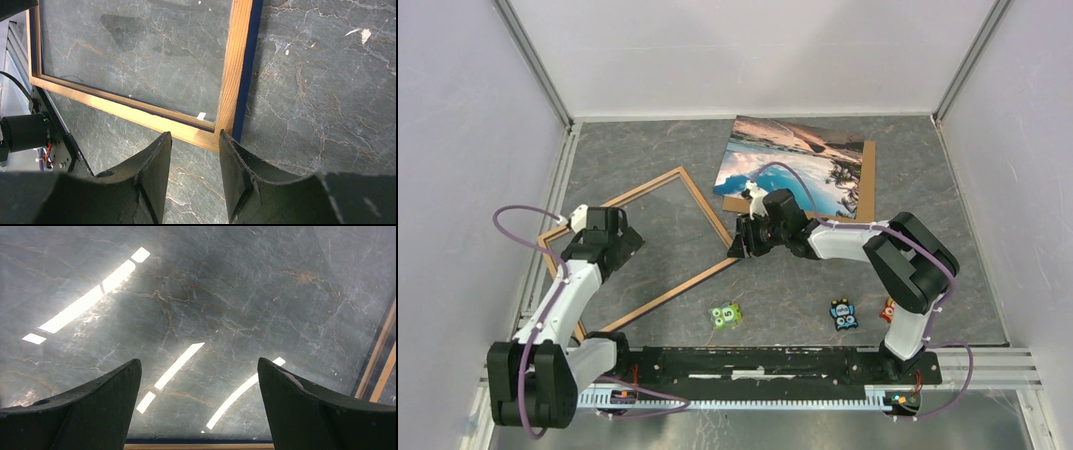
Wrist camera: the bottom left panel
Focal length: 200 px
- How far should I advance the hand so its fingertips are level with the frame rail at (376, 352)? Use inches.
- The fingertips would draw even with the frame rail at (376, 352) after a forward move of 2.7in.
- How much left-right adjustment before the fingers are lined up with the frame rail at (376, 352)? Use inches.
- Centering the tool tip on the frame rail at (376, 352) calls for a sideways translation of 9.0in to the right.
